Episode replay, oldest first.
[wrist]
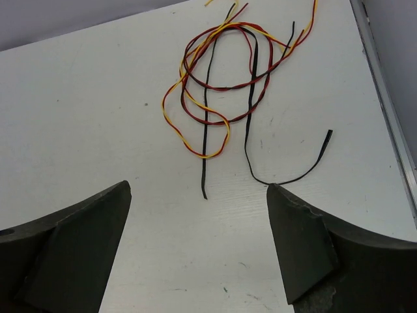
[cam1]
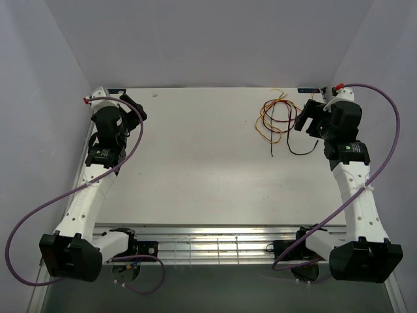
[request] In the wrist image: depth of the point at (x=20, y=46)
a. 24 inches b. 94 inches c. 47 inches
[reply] a. 24 inches
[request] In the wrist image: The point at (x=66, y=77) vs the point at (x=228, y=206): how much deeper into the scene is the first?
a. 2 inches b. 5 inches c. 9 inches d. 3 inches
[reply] b. 5 inches
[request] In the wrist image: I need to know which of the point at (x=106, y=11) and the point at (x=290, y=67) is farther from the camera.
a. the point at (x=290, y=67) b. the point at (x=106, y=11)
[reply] b. the point at (x=106, y=11)
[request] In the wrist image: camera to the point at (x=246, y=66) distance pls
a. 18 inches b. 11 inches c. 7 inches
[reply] a. 18 inches
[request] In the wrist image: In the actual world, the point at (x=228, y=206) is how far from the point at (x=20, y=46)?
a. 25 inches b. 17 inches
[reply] a. 25 inches
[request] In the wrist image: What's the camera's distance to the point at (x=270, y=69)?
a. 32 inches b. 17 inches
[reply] b. 17 inches
